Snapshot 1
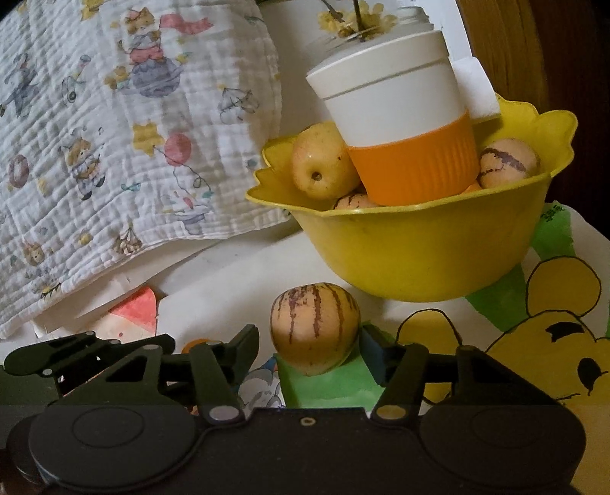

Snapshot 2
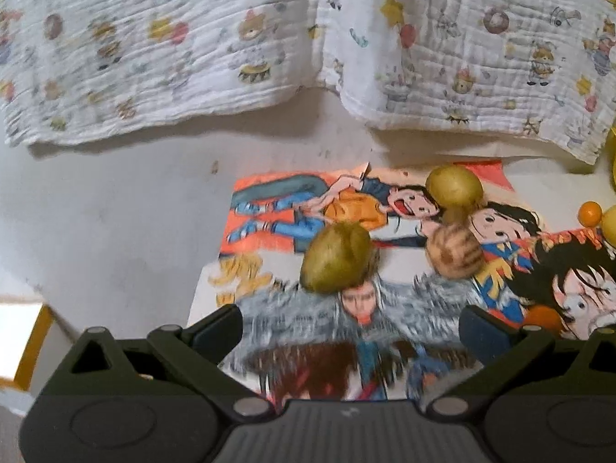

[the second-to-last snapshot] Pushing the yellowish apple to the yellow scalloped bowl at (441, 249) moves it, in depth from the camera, closer
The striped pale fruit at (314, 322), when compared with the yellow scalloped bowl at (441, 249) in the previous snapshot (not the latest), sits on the left.
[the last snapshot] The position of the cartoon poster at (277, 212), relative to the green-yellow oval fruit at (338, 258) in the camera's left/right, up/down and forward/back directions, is 7cm to the left, 4cm up and 11cm forward.
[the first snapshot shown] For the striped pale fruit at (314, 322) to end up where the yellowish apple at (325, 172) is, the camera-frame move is 1cm to the right, 9cm up and 4cm forward.
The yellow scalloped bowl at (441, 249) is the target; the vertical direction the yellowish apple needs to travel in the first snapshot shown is down.
